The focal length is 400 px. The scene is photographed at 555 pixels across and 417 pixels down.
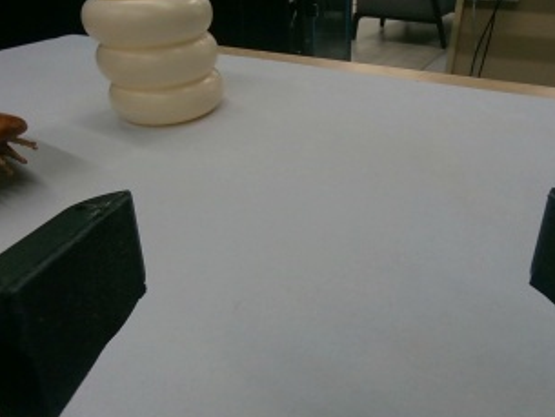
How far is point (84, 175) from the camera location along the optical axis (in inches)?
11.63

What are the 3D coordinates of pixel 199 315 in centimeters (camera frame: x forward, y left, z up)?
(18.0, 3.4, -4.8)

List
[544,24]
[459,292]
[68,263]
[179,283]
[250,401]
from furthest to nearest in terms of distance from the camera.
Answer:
[544,24] > [179,283] > [459,292] > [250,401] > [68,263]

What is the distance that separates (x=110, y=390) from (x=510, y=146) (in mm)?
294

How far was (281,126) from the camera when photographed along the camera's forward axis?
1.119 ft

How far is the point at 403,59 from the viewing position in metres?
2.887

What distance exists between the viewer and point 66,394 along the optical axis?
0.068m

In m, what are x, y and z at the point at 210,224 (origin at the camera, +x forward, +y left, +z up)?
(0.235, 0.039, -0.010)

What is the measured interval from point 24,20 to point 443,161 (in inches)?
54.55

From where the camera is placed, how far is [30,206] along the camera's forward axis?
26.6 cm

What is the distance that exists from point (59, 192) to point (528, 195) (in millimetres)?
305

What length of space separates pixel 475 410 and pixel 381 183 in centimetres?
15.2

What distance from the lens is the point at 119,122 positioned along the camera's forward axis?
37.2 cm

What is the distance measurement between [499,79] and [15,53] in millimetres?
1427

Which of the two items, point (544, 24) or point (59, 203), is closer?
point (59, 203)

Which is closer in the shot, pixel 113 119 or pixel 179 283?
pixel 179 283

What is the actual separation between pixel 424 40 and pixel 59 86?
134.89 inches

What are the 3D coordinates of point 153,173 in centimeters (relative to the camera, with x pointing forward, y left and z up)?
(29.0, 8.7, 2.5)

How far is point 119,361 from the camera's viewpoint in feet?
0.539

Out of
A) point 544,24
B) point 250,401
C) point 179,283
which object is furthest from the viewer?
point 544,24

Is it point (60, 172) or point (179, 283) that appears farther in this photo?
point (60, 172)

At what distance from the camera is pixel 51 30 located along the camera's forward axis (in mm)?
1286

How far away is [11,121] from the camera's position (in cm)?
26.8
